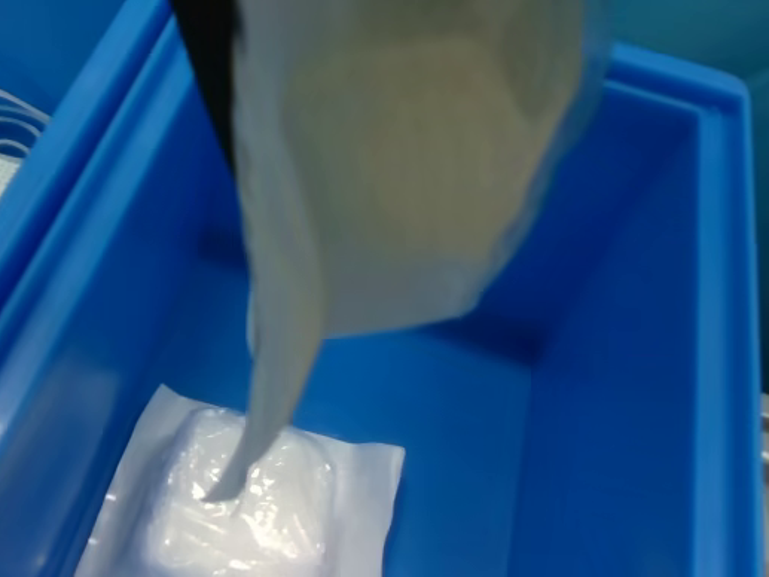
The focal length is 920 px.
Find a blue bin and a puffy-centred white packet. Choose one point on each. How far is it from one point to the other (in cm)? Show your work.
Blue bin: at (576, 424), depth ≈ 26.6 cm
Puffy-centred white packet: at (311, 516), depth ≈ 26.0 cm
Gap across the image ≈ 8.0 cm
Depth gap = 26.6 - 26.0 = 0.6 cm
Straight-line distance = √(gap across the image² + depth gap²) = √(8.0² + 0.6²) = 8.0 cm
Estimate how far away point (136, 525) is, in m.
0.255
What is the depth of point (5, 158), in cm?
33.5
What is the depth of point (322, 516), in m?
0.263
